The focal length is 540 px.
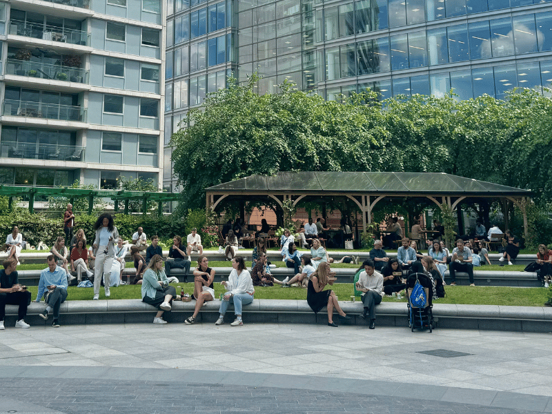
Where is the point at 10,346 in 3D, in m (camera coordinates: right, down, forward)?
(-4.09, 2.16, 7.88)

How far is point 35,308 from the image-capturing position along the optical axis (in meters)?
10.1

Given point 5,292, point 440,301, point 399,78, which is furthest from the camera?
point 399,78

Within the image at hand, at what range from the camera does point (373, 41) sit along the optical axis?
43.1 meters

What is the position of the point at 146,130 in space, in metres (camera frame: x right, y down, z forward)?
(-9.77, -5.80, 39.54)

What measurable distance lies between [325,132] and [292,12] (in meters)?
23.7

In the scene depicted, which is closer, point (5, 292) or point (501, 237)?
point (5, 292)

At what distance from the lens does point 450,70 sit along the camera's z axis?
133 feet

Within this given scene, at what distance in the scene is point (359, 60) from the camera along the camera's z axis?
143ft

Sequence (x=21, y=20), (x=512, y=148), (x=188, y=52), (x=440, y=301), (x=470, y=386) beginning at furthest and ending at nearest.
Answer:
(x=188, y=52)
(x=21, y=20)
(x=512, y=148)
(x=440, y=301)
(x=470, y=386)

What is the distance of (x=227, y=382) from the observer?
19.7 ft

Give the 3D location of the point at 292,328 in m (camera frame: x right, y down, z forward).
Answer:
(0.30, 2.35, 10.45)

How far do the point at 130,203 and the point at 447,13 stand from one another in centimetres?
2683

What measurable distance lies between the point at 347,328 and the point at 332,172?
16586 mm

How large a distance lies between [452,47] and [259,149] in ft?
68.9

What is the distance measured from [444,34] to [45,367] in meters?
40.3

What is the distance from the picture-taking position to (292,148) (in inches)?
1092

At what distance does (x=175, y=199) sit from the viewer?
31.3m

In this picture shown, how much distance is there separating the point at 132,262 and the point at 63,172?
2239 centimetres

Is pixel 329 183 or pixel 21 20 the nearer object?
pixel 329 183

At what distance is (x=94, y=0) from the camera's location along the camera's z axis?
38.3 meters

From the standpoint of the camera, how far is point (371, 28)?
43256 mm

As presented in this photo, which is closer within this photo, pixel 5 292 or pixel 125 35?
pixel 5 292
